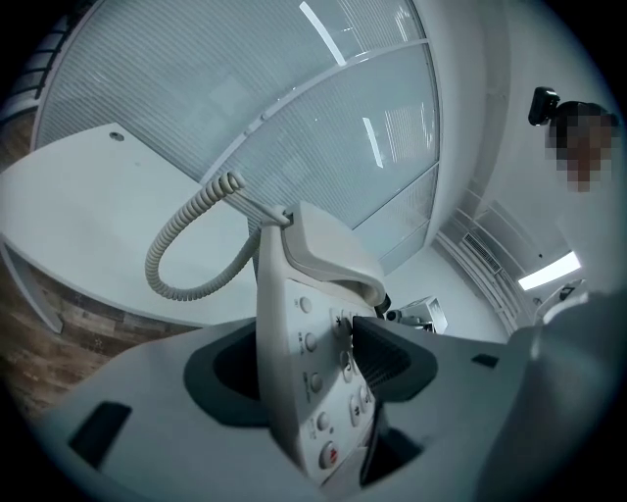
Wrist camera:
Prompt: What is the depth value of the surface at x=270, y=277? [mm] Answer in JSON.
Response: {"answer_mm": 70}

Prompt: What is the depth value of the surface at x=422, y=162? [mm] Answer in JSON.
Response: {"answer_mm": 1014}

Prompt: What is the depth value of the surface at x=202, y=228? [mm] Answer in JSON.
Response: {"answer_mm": 423}

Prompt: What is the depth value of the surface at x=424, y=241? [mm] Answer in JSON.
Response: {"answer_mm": 2575}

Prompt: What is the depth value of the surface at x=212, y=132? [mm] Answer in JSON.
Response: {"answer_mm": 441}

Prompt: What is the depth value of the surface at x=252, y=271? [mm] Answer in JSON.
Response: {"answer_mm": 525}

